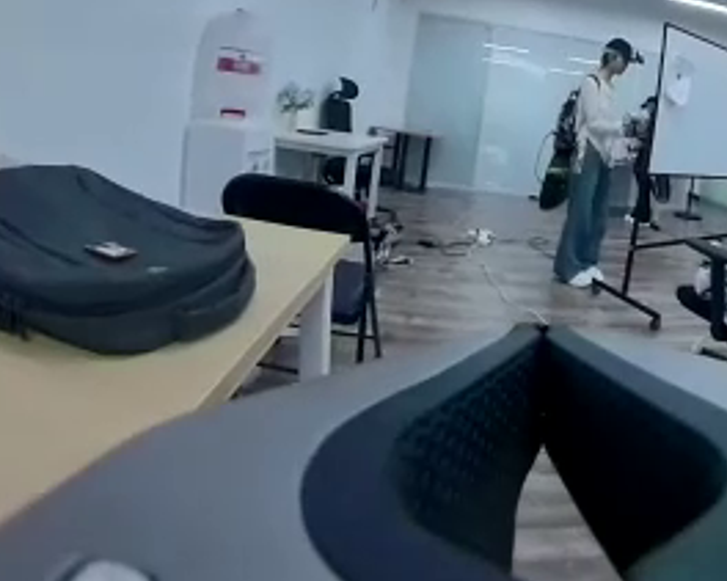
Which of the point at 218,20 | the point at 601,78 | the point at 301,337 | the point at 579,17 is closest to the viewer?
the point at 301,337

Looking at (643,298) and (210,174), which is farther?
(643,298)

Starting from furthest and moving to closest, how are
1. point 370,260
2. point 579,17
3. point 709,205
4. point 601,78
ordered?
point 709,205, point 579,17, point 601,78, point 370,260

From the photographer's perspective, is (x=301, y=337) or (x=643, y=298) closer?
(x=301, y=337)

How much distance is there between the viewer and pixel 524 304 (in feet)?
7.270

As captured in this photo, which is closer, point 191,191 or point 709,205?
point 191,191

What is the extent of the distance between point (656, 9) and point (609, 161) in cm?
299.3

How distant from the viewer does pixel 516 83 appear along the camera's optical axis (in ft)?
12.889

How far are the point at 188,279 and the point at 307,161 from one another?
8.354 ft

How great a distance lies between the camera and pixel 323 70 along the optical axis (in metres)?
2.781

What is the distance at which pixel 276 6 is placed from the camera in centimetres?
197.2

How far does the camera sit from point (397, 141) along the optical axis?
173.70 inches

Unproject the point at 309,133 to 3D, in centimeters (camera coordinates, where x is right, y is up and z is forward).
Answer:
(-36.6, 92.3, 254.9)

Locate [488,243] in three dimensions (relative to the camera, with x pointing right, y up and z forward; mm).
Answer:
(921, 325, 3107)

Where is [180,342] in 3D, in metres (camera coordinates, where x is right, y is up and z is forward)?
(-0.188, -0.059, 0.470)

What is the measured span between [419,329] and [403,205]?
218.5 centimetres

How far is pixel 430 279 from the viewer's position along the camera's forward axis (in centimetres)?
248.3

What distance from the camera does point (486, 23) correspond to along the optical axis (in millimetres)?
3725

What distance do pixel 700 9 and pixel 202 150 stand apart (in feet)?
16.842

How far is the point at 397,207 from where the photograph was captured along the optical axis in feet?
12.598

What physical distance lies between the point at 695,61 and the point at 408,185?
3.366 metres

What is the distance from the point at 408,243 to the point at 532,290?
0.984 metres

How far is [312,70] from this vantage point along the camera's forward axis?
8.636 feet
